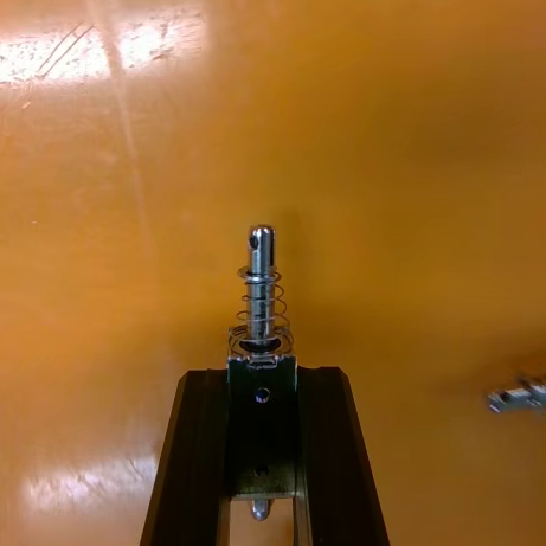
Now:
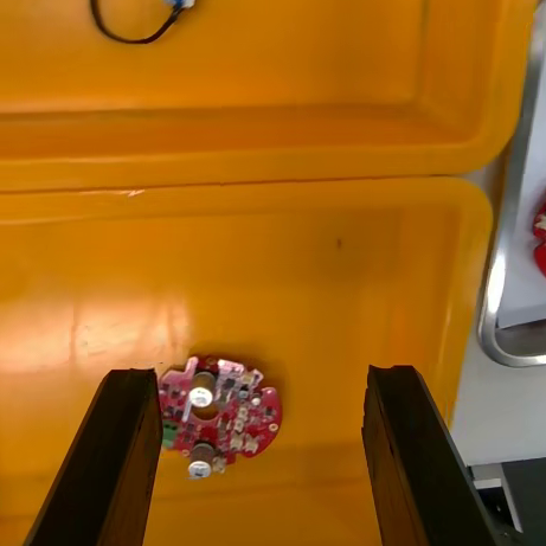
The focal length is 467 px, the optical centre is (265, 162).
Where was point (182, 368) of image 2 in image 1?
out of view
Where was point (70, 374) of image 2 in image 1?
out of view
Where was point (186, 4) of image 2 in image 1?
out of view
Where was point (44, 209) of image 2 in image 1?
out of view
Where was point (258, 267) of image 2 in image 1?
out of view
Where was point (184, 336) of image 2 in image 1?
out of view
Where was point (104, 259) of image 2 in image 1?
out of view
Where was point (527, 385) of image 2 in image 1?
out of view
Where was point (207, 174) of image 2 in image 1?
out of view
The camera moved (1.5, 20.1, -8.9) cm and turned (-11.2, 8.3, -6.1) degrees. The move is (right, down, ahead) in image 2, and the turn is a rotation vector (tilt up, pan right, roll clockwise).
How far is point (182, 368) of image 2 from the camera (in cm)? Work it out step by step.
In image 1: out of view, so can't triangulate
Depth by eye ≈ 32.0 cm
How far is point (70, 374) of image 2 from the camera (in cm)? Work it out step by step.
In image 1: out of view, so can't triangulate
Depth by eye ≈ 31.2 cm
